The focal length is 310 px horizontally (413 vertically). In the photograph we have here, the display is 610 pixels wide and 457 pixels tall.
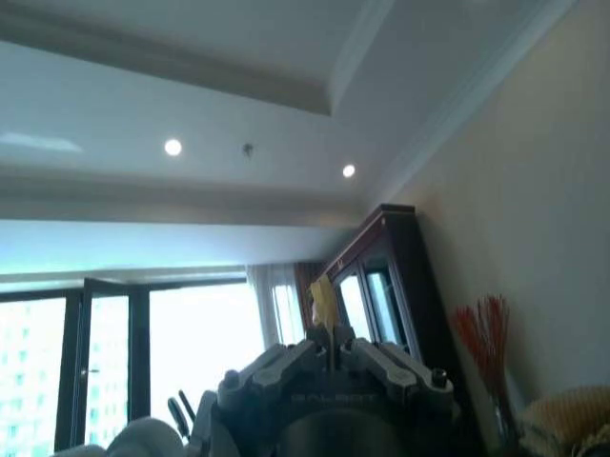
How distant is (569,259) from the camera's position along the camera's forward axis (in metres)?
1.93

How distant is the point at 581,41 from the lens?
189.3cm

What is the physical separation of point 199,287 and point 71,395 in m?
1.46

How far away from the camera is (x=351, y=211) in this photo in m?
3.76

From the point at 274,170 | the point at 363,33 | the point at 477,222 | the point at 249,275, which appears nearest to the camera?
the point at 363,33

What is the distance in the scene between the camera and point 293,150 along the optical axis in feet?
9.09

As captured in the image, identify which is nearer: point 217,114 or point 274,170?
point 217,114

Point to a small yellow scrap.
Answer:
(323,303)

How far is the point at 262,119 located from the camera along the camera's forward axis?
2394mm

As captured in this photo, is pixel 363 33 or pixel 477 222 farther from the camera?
pixel 477 222

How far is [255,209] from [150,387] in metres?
1.83

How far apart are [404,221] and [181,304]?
2660 mm

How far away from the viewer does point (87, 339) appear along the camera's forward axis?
311.8 centimetres

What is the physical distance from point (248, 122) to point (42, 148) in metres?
1.43

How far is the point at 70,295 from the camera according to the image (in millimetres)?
3237

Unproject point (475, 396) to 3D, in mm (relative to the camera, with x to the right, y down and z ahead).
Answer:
(1353, 983, 2458)

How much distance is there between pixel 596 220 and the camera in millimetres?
1822

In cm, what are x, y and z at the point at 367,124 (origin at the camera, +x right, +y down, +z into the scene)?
(53.2, -71.3, 270.1)
